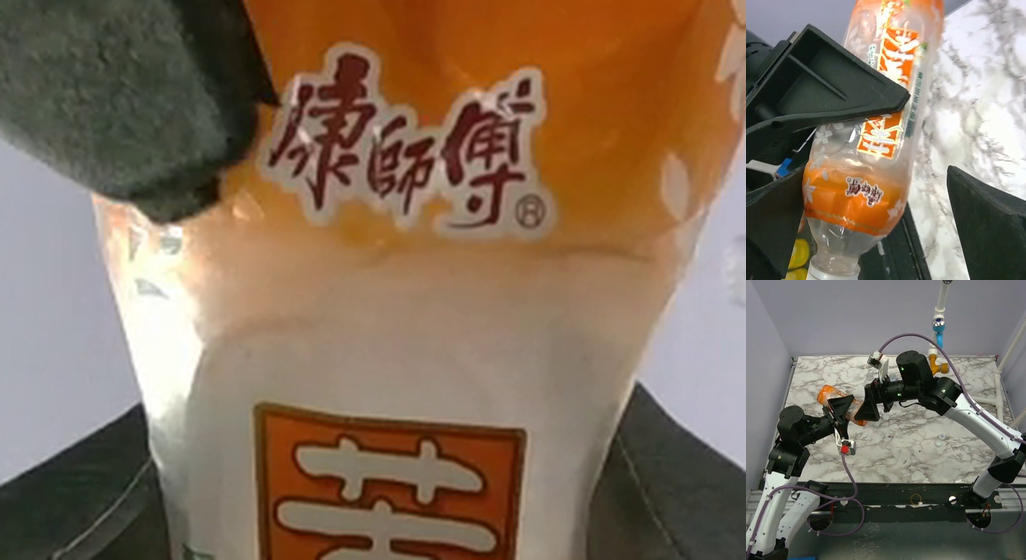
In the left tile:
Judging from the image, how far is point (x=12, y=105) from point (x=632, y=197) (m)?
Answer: 0.044 meters
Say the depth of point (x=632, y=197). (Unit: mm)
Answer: 77 millimeters
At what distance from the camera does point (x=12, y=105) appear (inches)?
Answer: 3.0 inches
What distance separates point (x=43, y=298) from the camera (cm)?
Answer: 70.2 centimeters
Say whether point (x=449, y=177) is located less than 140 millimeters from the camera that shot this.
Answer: Yes
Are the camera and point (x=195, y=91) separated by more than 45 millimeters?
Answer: Yes
